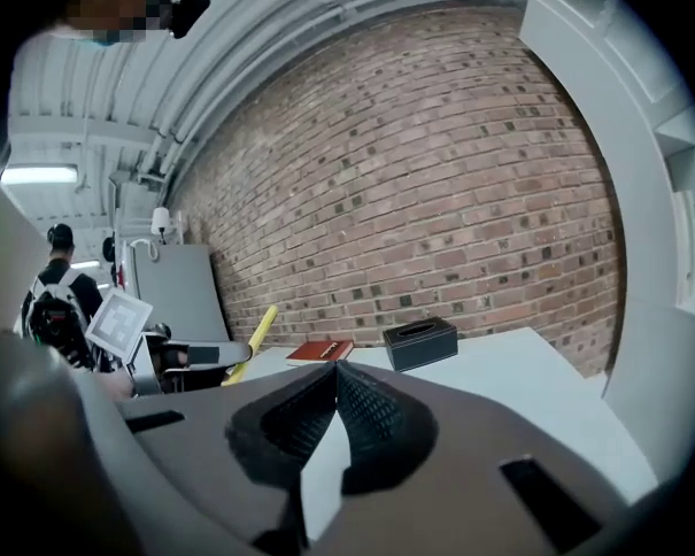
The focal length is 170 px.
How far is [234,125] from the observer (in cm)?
82.4

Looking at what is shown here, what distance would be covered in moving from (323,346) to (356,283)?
306mm

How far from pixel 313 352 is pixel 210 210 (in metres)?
1.211

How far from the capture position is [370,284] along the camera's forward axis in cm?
64.9

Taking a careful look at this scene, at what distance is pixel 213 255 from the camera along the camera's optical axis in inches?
41.73

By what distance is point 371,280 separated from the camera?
646mm

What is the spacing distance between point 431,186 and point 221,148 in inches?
55.16

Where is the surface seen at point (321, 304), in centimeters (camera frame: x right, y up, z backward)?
(-11.5, -11.9, -74.9)

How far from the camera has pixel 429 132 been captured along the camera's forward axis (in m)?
0.475

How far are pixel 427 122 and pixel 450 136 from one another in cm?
9.8

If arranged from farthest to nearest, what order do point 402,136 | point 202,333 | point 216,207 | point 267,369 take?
1. point 216,207
2. point 202,333
3. point 267,369
4. point 402,136

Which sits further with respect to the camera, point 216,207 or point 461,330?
point 216,207

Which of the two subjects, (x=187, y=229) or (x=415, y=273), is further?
(x=187, y=229)

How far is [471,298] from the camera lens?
0.517 meters

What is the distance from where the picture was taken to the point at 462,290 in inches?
20.72

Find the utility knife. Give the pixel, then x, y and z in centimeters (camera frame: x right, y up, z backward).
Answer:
[253, 339], at (-12.8, -8.4, -21.2)

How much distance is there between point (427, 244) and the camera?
0.551 meters

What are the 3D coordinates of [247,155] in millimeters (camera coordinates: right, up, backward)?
(-581, 720, -802)
